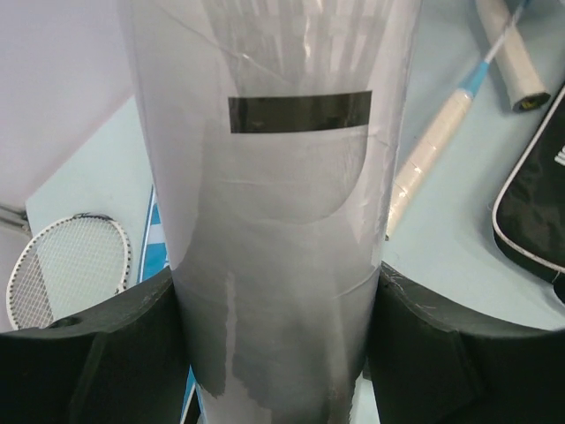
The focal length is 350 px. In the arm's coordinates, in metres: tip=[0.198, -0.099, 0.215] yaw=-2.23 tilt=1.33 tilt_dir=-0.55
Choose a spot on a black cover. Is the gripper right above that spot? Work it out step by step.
Black cover: pixel (528, 215)
Where the gripper would land: (281, 255)
Gap right in the image ≈ 0.139 m
Gap up in the image ≈ 0.071 m
Image right, in the arm's axes = (cos(yaw), sin(yaw)) = (cos(-2.23), sin(-2.23)) = (-0.612, -0.790)
Image up, in the arm's axes = (-sin(yaw), cos(yaw)) = (0.790, -0.612)
Move = gap right × image right + gap up × image up = 0.139 × (-0.612, -0.790) + 0.071 × (0.790, -0.612) = (-0.029, -0.153) m
Target = tip + move = (0.198, -0.099) + (-0.029, -0.153) = (0.169, -0.252) m
Length of the move = √((-0.029)² + (-0.153)²) = 0.156 m
Lined up (within 0.02 m)? 0.156 ≥ 0.02, so no
